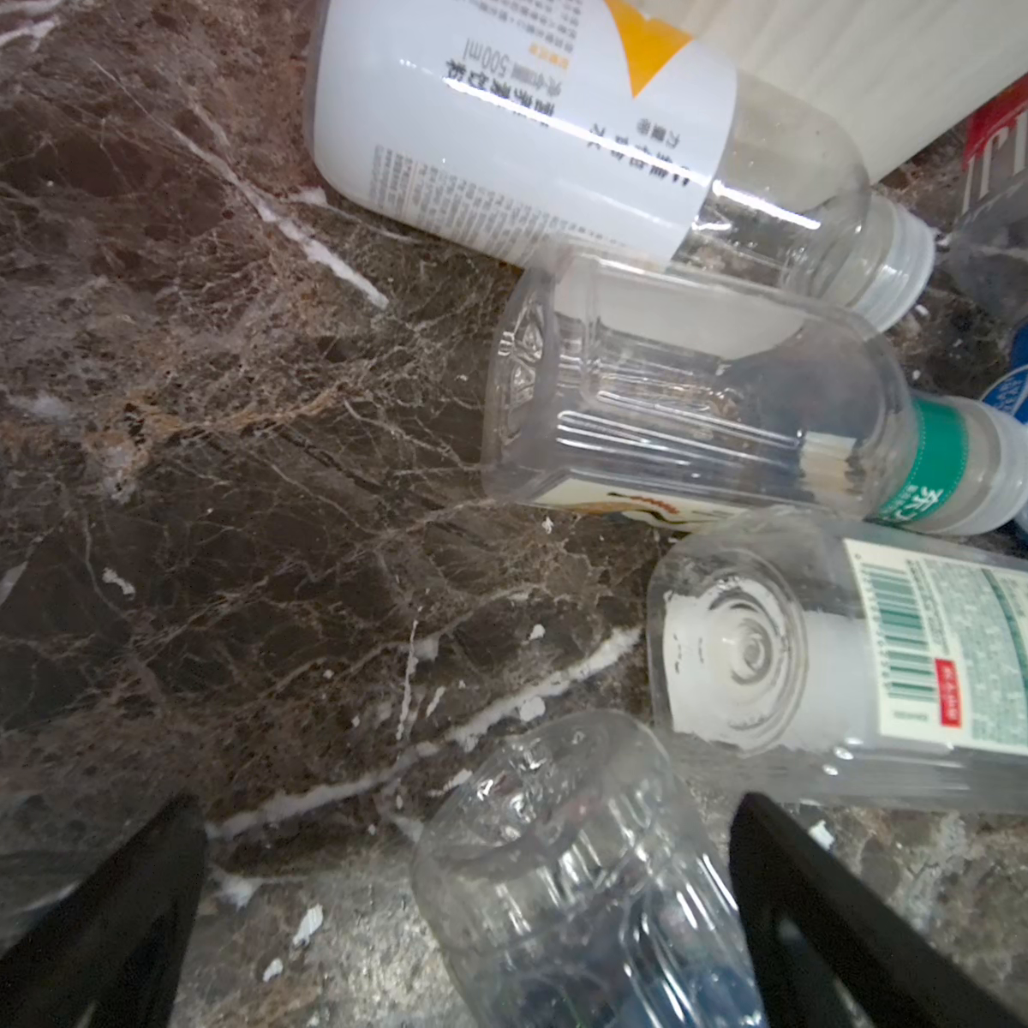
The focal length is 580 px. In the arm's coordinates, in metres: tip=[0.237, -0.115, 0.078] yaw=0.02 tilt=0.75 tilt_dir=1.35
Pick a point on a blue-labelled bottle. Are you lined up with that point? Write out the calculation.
Blue-labelled bottle: at (575, 889)
Spot straight below the gripper: (402, 759)
Gap right in the picture: about 0.049 m
Gap up in the picture: about -0.034 m
Picture right, in the arm's axes = (cos(yaw), sin(yaw)) = (cos(0.02), sin(0.02)) = (1.000, 0.020)
Picture up, in the arm's axes = (-sin(yaw), cos(yaw)) = (-0.020, 1.000)
Move = gap right * picture right + gap up * picture up = 0.049 * (1.000, 0.020) + (-0.034) * (-0.020, 1.000) = (0.050, -0.033) m
Goal = tip + move = (0.237, -0.115) + (0.050, -0.033) = (0.287, -0.148) m
Distance to move = sqrt(0.050^2 + (-0.033)^2) = 0.060 m
Lined up (within 0.02 m)? 0.060 >= 0.02, so no
